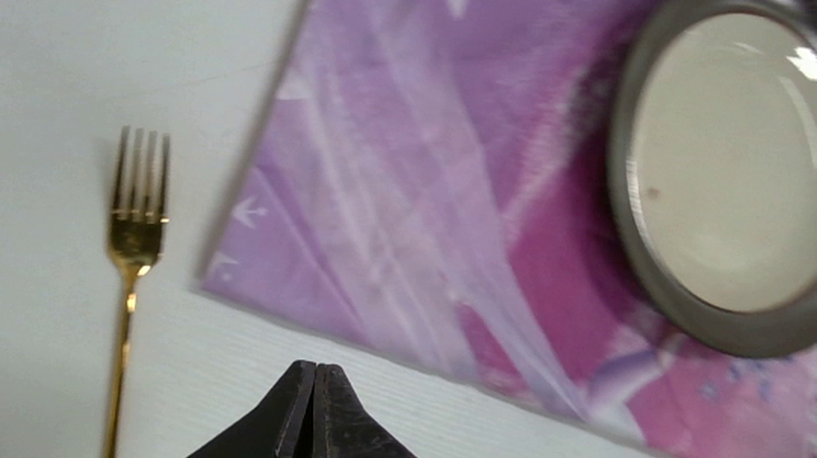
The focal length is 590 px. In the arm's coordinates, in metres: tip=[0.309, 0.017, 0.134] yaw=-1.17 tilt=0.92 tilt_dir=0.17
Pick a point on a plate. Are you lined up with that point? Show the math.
Plate: at (734, 150)
Going straight down, the gripper lands at: (247, 343)
Offset right in the picture ≈ 0.287 m
Offset up in the picture ≈ 0.108 m
Picture right, in the arm's axes = (cos(yaw), sin(yaw)) = (cos(-1.17), sin(-1.17)) = (0.390, -0.921)
Picture up, in the arm's axes = (-sin(yaw), cos(yaw)) = (0.921, 0.390)
Move = offset right × picture right + offset up × picture up = 0.287 × (0.390, -0.921) + 0.108 × (0.921, 0.390) = (0.211, -0.222) m
Goal = tip + move = (0.309, 0.017) + (0.211, -0.222) = (0.520, -0.205) m
Distance to move = √(0.211² + (-0.222)²) = 0.306 m
Lined up (within 0.02 m)? 0.306 ≥ 0.02, so no
